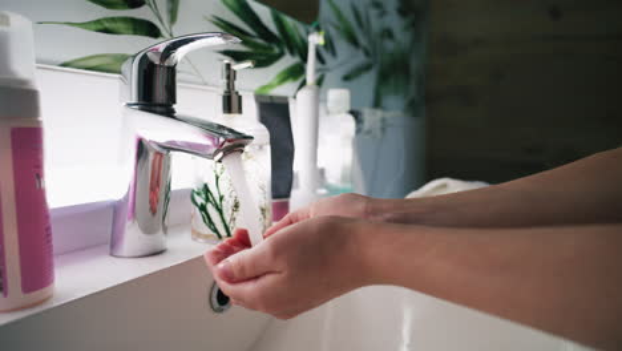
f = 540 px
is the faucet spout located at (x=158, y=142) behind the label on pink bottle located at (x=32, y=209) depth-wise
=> Yes
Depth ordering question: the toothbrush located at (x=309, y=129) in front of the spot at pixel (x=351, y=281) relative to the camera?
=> No
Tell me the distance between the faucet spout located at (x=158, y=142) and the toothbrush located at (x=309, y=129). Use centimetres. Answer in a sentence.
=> As the crow flies, the faucet spout located at (x=158, y=142) to the toothbrush located at (x=309, y=129) is 26.9 centimetres.
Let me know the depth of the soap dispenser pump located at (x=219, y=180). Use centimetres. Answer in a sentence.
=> The z-distance from the camera to the soap dispenser pump located at (x=219, y=180) is 49.4 centimetres.
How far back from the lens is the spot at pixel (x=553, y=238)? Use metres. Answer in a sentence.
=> The range from the camera to the spot at pixel (x=553, y=238) is 0.318 metres.
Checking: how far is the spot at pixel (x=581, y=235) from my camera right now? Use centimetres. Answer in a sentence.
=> Seen from the camera, the spot at pixel (x=581, y=235) lies at a depth of 31.4 centimetres.
